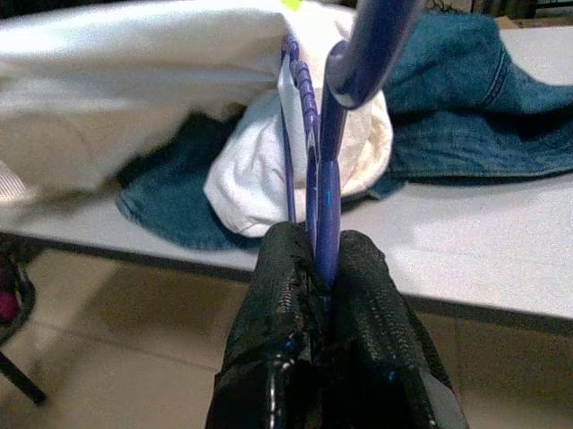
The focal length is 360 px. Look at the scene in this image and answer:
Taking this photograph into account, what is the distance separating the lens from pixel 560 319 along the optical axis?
0.186 metres

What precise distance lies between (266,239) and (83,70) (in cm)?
22.1

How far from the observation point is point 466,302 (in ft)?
0.650

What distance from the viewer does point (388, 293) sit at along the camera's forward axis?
65 millimetres

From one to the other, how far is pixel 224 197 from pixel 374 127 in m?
0.109

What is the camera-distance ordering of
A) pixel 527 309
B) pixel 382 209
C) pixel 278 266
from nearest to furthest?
pixel 278 266 < pixel 527 309 < pixel 382 209

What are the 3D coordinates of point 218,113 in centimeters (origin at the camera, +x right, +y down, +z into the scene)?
(-5.4, -7.9, 28.3)

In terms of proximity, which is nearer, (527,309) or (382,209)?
(527,309)

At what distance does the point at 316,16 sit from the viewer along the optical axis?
0.237 metres

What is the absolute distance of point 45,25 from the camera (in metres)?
0.217

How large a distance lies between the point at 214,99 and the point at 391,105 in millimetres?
135

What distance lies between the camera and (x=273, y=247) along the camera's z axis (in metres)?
0.074

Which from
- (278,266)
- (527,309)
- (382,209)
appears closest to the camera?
(278,266)

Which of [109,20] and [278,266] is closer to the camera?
[278,266]

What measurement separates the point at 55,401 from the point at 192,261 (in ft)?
3.137

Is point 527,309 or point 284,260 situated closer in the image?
point 284,260

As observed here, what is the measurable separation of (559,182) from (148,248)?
1.013 ft

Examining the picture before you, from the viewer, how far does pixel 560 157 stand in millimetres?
271

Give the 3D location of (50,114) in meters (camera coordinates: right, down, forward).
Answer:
(-0.166, -0.069, 0.249)

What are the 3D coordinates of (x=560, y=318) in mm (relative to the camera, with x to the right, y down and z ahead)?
(143, 55, 185)

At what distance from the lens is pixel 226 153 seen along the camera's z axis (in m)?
0.245

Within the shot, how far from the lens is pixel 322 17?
0.243m

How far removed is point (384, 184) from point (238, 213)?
0.409ft
